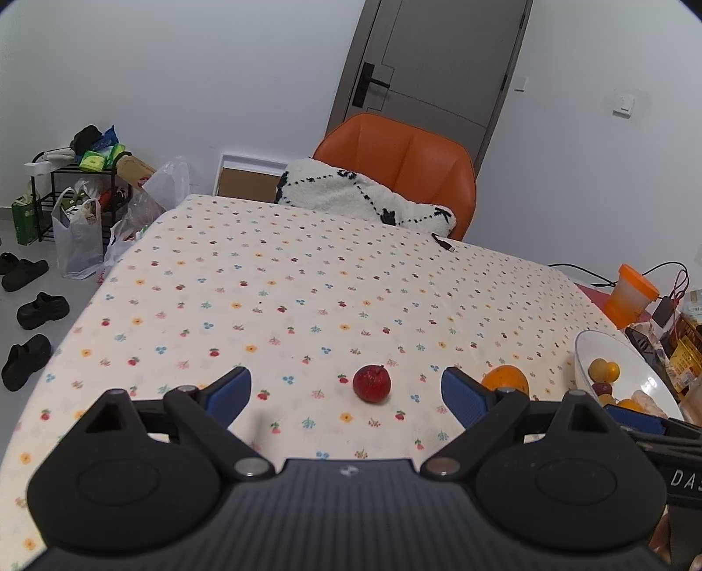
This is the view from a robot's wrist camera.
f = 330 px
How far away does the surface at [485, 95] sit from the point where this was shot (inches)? About 57.3in.
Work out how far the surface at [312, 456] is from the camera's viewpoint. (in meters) It's roughly 0.166m from the lens.
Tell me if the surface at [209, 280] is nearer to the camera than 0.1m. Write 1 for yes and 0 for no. 0
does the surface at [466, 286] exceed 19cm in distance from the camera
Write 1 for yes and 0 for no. 1
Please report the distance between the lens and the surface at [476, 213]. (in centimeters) 170.8cm, roughly.
